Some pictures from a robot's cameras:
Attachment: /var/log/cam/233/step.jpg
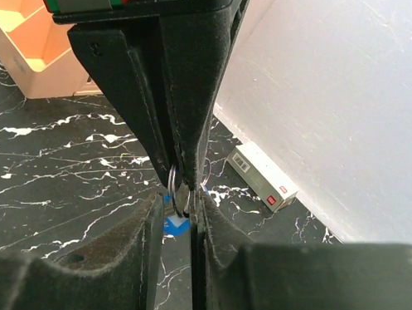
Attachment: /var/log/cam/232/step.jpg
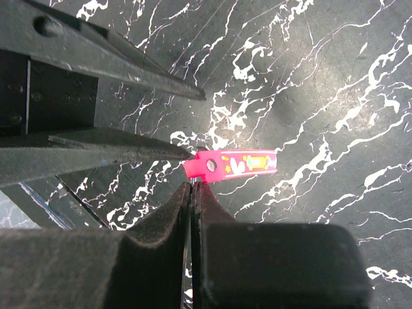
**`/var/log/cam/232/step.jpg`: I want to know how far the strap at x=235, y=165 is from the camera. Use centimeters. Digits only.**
16.2

